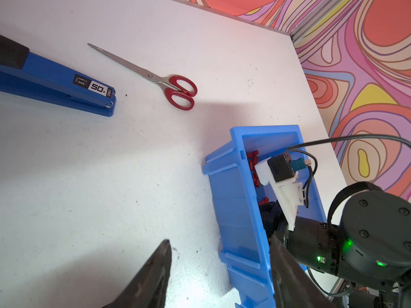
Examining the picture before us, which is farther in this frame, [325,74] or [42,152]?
[325,74]

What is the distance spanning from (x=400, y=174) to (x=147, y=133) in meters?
0.734

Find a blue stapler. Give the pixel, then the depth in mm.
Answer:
[43,79], 206 mm

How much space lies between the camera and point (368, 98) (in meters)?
0.520

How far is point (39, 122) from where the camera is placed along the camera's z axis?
0.230 meters

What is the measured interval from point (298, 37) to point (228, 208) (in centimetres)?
74.1

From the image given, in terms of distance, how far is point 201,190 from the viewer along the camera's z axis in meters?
0.306

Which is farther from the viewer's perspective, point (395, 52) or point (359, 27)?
point (359, 27)

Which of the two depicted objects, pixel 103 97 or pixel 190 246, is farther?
pixel 190 246

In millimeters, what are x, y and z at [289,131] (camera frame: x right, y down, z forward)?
(143, -36, 283)

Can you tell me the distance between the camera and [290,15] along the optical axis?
57.1 centimetres

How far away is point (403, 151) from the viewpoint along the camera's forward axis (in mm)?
472

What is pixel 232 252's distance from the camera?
0.268m

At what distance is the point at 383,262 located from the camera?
136mm

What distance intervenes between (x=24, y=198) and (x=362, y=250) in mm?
347

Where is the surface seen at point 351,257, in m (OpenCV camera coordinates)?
(0.152, 0.100, 0.168)

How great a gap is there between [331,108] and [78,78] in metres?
0.750

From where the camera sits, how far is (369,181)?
55.6 centimetres
